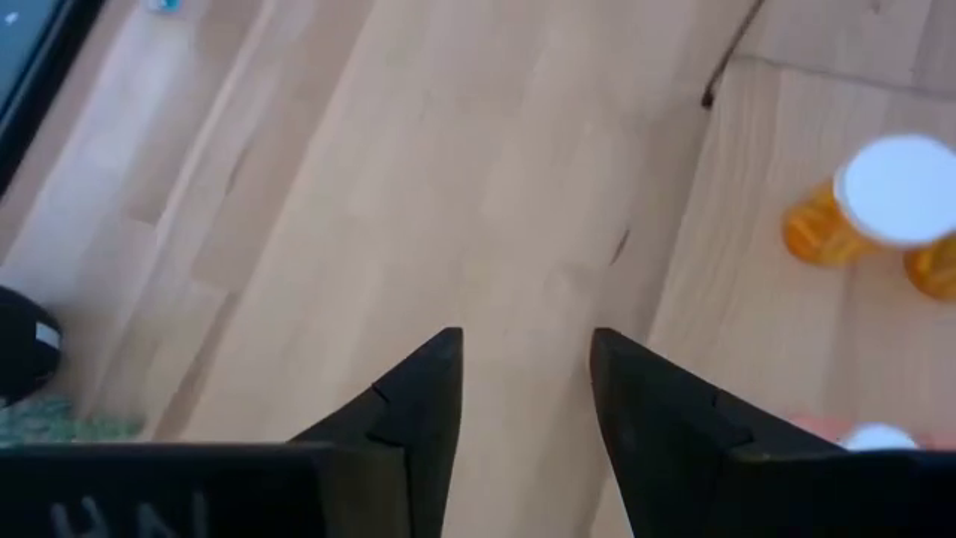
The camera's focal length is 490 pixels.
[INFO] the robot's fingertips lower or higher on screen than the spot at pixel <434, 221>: lower
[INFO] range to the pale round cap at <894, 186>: 19 centimetres
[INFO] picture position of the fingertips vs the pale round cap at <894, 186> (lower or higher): lower
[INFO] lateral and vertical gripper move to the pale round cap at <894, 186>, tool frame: right by 15 centimetres / up by 2 centimetres
